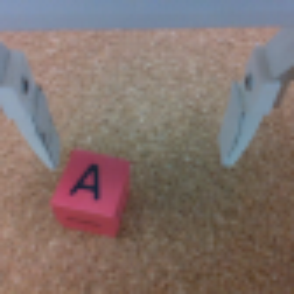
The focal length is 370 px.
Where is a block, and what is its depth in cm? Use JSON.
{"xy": [92, 194], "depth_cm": 19.8}
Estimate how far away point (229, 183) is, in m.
0.238
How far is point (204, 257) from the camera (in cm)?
21.3
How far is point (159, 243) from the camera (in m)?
0.216
